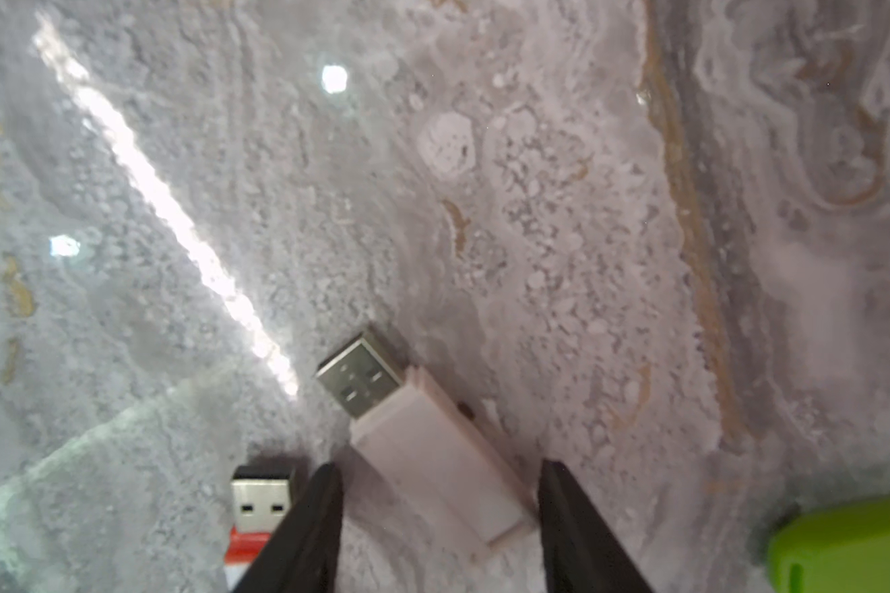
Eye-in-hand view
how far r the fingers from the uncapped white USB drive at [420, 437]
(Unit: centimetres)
Around 2 centimetres
